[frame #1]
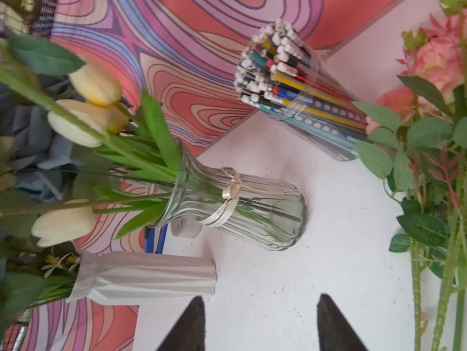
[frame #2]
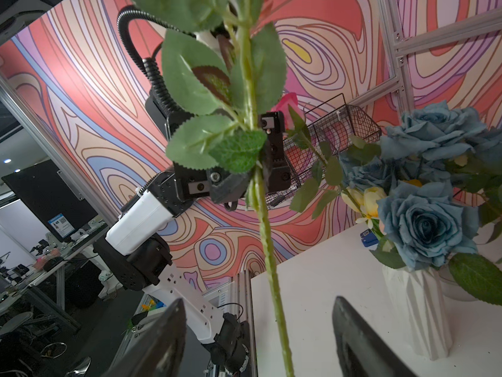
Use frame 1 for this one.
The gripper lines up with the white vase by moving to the left.
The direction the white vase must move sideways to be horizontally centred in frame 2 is left.
